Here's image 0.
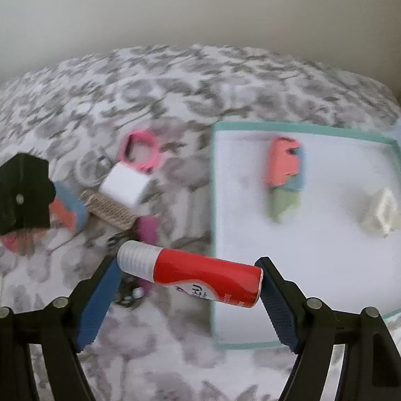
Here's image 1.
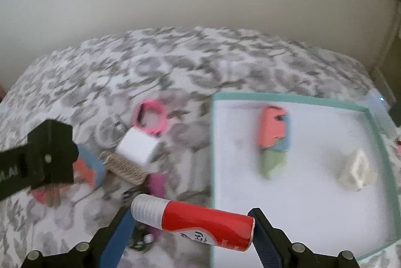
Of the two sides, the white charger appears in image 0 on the left.
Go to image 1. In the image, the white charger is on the left.
